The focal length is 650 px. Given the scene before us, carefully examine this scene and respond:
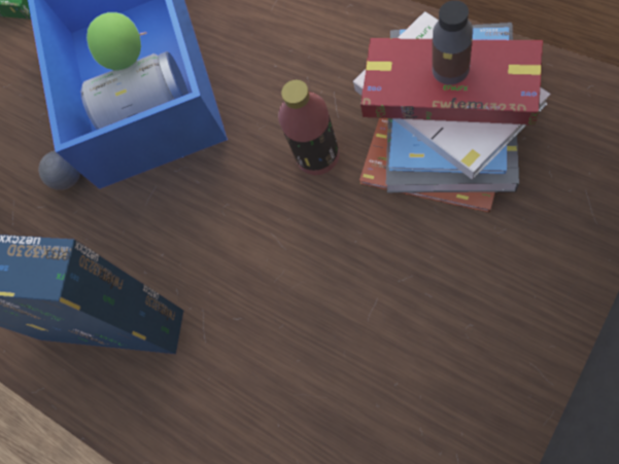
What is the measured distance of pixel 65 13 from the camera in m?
0.995

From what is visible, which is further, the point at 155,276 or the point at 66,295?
the point at 155,276

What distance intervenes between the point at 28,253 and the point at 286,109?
1.084ft

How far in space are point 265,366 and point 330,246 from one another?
0.172m

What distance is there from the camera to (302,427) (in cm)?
76.9

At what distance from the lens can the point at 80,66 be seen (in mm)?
1007

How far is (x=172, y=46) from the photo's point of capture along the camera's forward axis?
3.242 feet

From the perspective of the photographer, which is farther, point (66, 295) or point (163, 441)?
point (163, 441)

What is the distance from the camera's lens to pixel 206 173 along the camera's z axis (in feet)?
2.974

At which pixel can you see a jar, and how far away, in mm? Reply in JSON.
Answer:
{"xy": [133, 90], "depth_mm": 874}

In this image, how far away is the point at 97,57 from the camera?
84.7 cm

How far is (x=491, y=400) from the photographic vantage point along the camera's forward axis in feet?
2.441

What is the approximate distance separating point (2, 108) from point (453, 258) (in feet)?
2.396

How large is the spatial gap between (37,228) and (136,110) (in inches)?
8.96

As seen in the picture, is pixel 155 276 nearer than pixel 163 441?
No

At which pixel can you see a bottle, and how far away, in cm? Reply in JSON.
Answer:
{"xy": [308, 129], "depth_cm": 76.5}

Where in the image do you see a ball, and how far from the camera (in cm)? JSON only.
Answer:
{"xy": [57, 172], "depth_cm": 89.0}

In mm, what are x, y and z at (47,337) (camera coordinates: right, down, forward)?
(-338, 137, 828)

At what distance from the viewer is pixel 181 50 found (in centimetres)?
83.6

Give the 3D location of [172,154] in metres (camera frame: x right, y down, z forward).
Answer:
(-0.193, -0.109, 0.909)
